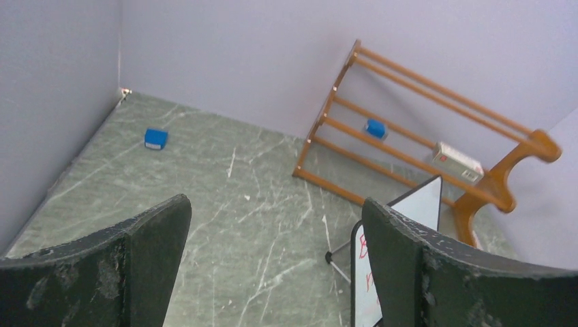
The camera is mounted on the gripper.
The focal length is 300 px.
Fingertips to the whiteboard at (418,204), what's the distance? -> 44.5 cm
